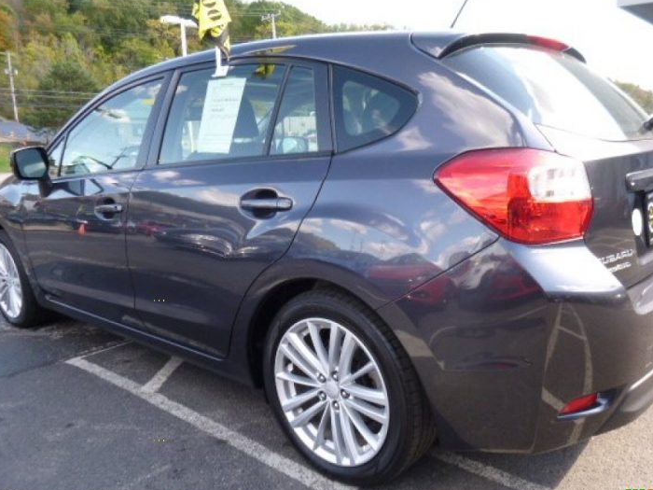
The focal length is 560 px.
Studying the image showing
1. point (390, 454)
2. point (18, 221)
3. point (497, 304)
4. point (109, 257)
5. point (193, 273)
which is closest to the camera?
point (497, 304)

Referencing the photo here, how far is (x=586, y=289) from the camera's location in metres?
1.72

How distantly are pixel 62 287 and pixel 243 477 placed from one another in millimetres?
1981

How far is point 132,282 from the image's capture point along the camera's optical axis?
118 inches

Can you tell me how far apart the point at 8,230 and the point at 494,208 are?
358cm

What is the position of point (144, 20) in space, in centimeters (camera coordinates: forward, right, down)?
(7327, -2332, -2877)

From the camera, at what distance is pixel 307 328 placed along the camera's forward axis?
2268 mm

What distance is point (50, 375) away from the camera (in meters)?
3.44

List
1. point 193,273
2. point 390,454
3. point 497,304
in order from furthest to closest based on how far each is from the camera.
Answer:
point 193,273 > point 390,454 > point 497,304

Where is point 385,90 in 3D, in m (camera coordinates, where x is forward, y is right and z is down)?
(2.13, 0.22, -0.58)

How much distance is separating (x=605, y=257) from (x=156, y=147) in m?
2.20

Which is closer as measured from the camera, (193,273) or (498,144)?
(498,144)

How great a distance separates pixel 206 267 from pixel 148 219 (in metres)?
0.47

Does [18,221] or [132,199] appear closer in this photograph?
[132,199]

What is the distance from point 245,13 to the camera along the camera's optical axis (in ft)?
163

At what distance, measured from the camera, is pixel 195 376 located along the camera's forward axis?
3.34 metres

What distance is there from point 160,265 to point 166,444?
843mm

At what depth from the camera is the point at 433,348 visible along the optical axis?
1.87m

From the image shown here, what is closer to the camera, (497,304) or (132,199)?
(497,304)

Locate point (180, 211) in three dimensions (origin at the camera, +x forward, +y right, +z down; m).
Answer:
(2.65, -0.68, -0.16)

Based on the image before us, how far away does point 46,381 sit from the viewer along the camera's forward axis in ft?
11.1

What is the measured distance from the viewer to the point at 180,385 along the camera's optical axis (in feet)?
10.6

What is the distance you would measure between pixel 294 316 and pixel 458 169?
887mm
